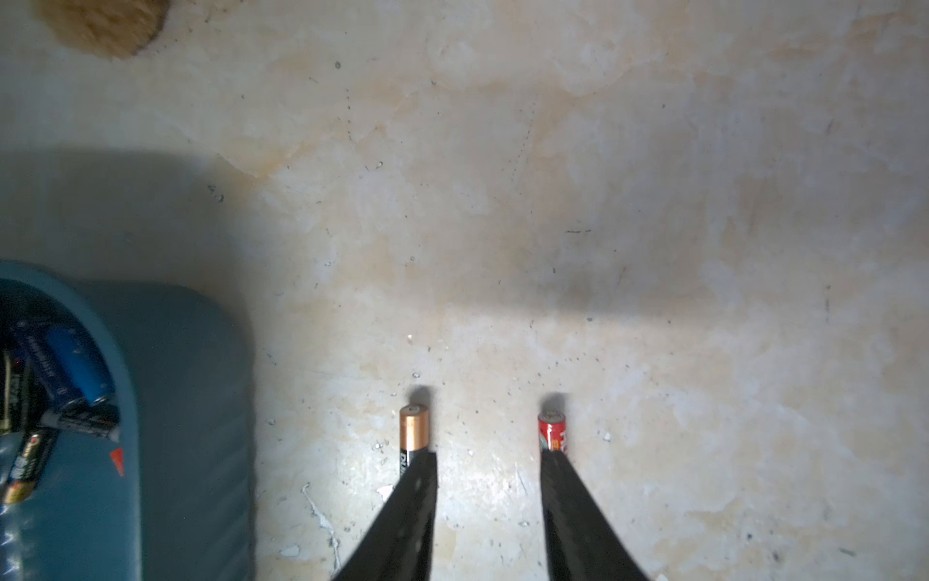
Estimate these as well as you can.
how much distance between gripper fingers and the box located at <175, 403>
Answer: 11.7 cm
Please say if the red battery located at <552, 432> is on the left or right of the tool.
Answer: right
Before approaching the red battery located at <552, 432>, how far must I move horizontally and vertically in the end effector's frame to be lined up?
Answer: right: 3.3 cm and down: 4.0 cm
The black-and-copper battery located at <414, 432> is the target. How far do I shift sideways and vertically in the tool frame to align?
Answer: left: 3.3 cm and down: 4.0 cm
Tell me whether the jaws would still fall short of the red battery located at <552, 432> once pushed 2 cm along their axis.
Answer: yes
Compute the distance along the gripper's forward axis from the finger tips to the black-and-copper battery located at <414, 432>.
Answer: 4.8 cm
